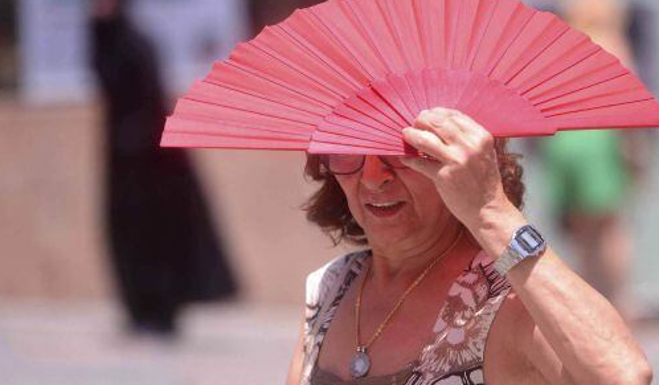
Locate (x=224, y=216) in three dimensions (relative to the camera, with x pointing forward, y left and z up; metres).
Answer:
(21.78, 0.70, -0.16)

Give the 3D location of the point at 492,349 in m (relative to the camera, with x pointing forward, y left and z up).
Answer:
(5.15, -0.26, -0.25)

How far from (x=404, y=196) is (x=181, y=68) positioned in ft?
54.9

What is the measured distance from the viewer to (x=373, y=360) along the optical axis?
5436mm

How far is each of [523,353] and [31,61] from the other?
17490 millimetres

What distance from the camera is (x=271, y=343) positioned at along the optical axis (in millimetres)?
20023

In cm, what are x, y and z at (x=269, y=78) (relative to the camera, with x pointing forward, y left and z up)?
(518, 10, 18)

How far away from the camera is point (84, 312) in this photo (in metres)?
22.3

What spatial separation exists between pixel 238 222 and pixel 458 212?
1701cm

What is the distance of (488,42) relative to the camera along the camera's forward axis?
5067 millimetres

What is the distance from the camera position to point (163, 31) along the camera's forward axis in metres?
22.0

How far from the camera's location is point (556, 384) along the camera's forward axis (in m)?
4.98

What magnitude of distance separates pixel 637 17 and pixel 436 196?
605 inches

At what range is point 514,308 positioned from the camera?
16.8ft

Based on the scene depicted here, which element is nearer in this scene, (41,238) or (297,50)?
(297,50)

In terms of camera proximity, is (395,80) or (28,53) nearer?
(395,80)

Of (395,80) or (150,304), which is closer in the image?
(395,80)

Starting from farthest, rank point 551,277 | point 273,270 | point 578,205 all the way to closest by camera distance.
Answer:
point 273,270, point 578,205, point 551,277

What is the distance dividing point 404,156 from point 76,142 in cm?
1744

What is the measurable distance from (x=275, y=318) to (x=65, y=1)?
2.60 meters

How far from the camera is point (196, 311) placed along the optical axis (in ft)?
74.2

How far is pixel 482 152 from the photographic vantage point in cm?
475

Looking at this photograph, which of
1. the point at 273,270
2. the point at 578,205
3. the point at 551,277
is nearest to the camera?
the point at 551,277
